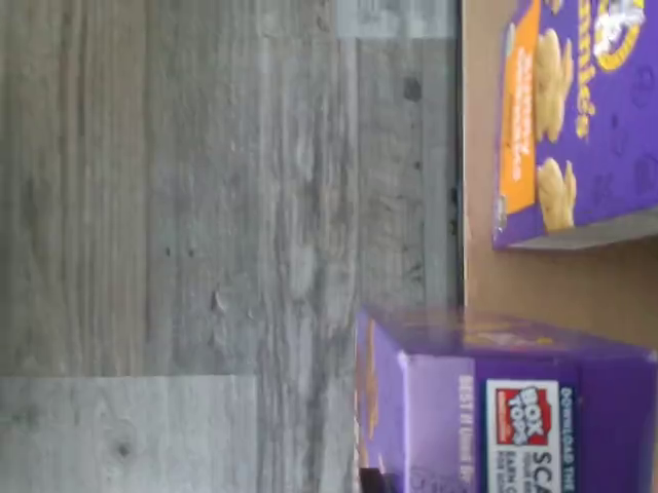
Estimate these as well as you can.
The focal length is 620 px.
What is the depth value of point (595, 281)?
38.7cm
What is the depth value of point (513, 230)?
34.2cm
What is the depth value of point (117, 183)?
45.4cm
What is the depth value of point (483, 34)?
39.5cm
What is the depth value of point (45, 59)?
45.8cm
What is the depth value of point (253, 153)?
45.6cm
